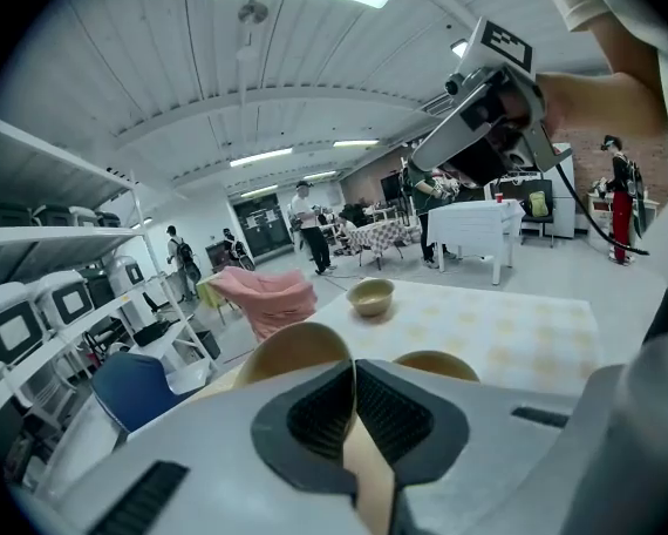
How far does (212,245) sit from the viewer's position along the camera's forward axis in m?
4.432

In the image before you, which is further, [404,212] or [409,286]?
[404,212]

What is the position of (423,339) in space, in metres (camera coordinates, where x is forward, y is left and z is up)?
(0.275, -0.156, -0.127)

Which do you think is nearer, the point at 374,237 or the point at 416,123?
the point at 374,237

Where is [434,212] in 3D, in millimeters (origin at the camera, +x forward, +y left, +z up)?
(1796, -1131, 635)

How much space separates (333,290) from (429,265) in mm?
1456

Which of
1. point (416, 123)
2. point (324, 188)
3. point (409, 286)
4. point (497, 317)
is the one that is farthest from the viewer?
point (324, 188)

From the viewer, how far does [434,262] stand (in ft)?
7.786

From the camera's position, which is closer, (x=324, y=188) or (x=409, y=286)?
(x=409, y=286)

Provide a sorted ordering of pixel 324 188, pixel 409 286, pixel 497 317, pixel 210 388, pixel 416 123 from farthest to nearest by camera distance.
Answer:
pixel 324 188 → pixel 416 123 → pixel 409 286 → pixel 210 388 → pixel 497 317

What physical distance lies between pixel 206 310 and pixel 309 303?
327.6cm

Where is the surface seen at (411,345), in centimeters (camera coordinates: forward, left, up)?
(27.2, -13.3, -13.5)

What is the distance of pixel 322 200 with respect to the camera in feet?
18.127

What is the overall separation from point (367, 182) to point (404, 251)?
3.347m

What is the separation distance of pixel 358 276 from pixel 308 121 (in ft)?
10.248

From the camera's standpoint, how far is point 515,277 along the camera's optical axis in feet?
4.542

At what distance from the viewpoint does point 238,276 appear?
5.079ft

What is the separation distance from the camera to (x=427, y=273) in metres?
2.176

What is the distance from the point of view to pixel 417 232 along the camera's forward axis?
3593 millimetres

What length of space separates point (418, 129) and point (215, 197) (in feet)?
18.861

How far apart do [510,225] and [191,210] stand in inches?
254.01

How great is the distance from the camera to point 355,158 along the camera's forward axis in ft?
17.274

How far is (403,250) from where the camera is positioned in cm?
335.7
